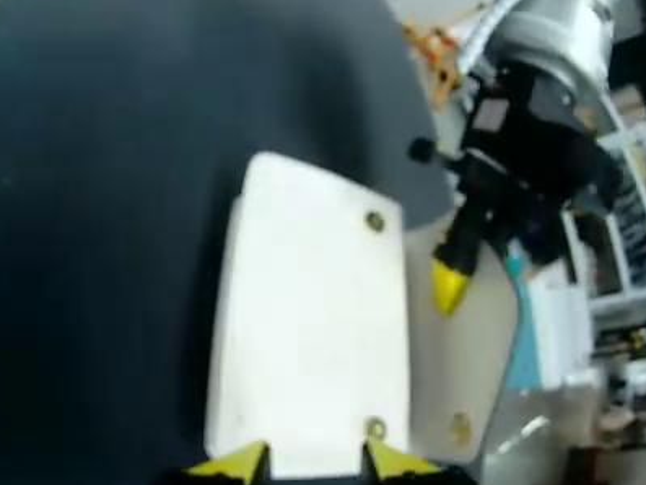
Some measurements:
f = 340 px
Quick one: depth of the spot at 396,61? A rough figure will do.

Depth: 24 inches.

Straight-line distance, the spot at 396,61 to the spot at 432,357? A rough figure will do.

~23 inches

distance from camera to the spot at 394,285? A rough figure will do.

10 inches from the camera.

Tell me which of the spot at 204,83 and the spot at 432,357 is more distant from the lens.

That would be the spot at 204,83.

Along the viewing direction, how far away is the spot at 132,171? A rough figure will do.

That's 9 inches.

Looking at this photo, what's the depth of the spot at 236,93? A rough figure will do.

Its depth is about 12 inches.

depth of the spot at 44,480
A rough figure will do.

About 4 inches from the camera.

